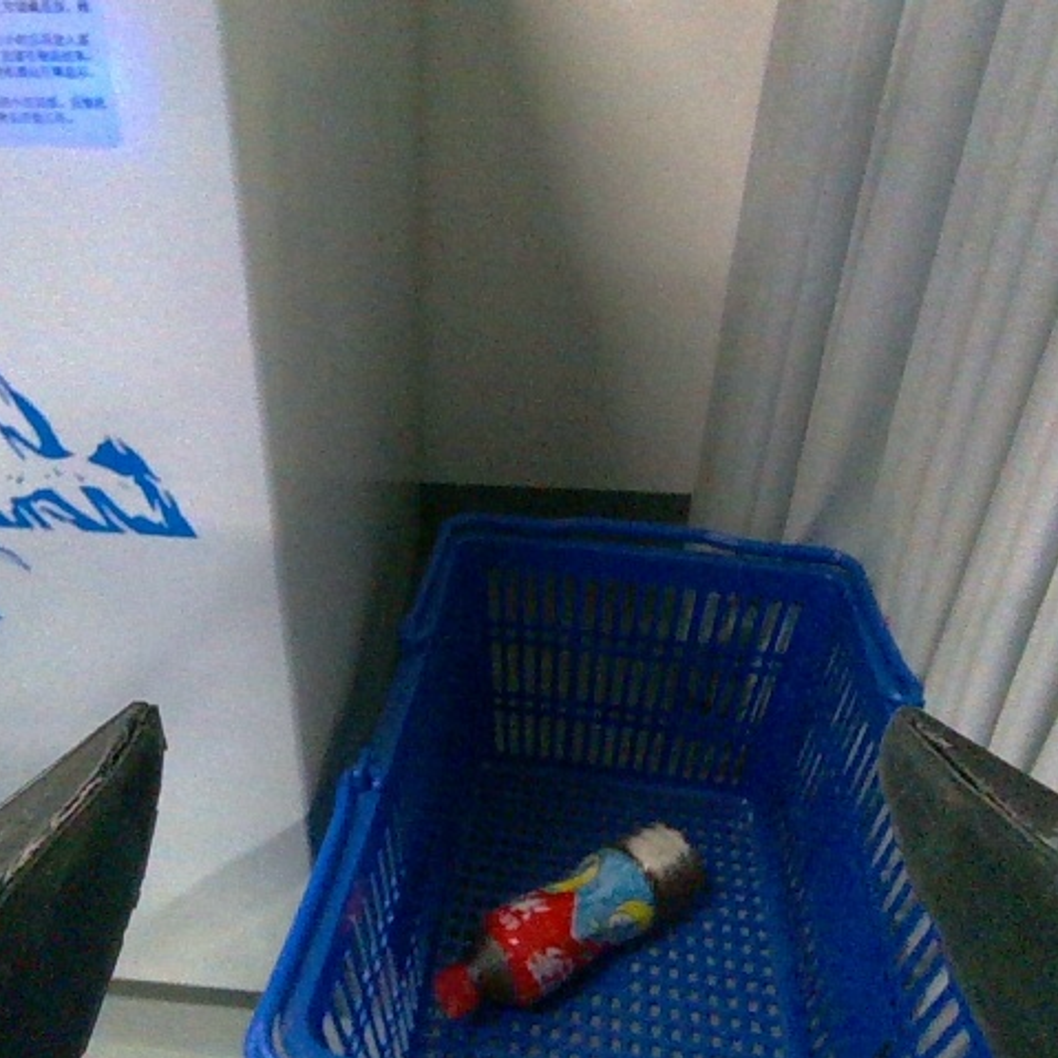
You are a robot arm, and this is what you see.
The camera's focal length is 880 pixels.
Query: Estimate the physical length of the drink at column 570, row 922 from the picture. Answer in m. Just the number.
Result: 0.22
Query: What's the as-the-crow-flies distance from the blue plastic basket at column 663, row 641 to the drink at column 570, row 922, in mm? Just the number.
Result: 228
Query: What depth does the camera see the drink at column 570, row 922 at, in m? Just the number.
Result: 0.62
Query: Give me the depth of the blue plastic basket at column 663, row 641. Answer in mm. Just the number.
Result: 713
